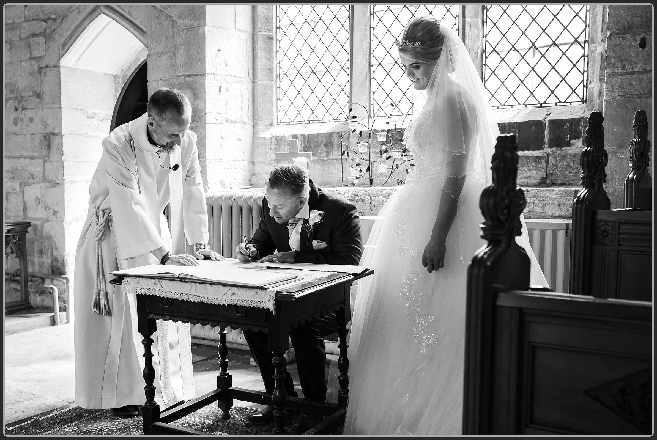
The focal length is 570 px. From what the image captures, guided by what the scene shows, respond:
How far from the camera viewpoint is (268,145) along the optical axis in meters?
5.18

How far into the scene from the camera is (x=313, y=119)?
17.0ft

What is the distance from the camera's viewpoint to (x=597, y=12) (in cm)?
387

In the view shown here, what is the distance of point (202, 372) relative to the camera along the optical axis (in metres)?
3.95

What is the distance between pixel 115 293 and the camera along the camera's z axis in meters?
3.09

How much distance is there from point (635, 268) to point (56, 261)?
526 centimetres

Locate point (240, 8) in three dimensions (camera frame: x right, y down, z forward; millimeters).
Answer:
(-779, -1870, 5047)

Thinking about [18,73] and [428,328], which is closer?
[428,328]

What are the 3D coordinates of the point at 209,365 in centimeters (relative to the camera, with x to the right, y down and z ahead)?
(-85, 105, 411)

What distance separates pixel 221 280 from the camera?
2328 millimetres

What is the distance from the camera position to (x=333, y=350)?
13.2ft

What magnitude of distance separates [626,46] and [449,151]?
5.48ft

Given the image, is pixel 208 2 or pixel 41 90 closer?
pixel 208 2

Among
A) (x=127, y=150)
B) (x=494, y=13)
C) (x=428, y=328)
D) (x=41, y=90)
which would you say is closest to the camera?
(x=428, y=328)

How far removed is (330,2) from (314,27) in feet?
5.83

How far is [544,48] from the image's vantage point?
418 cm

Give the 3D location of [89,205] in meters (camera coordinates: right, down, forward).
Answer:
(-1.29, -0.08, 3.10)

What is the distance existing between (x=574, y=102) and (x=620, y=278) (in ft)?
7.42

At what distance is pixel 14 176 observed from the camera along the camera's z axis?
6066mm

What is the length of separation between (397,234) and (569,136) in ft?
6.39

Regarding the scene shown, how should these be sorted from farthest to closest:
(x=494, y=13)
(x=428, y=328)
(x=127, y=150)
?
1. (x=494, y=13)
2. (x=127, y=150)
3. (x=428, y=328)

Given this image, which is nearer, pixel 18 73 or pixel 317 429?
pixel 317 429

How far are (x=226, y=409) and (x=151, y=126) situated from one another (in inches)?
62.5
